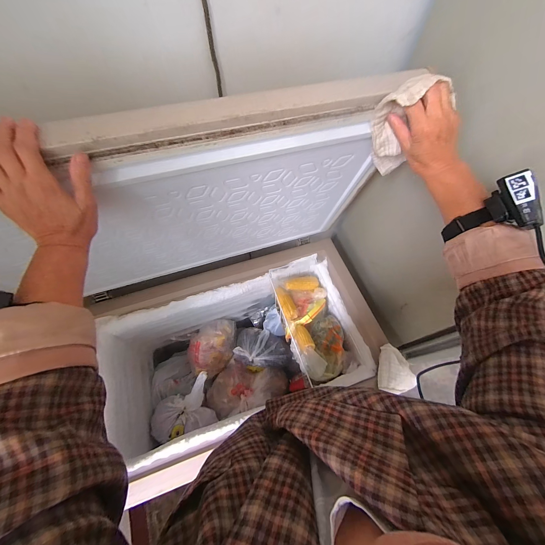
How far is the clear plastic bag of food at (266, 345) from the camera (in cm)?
103.6
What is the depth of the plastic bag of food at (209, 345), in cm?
101.9
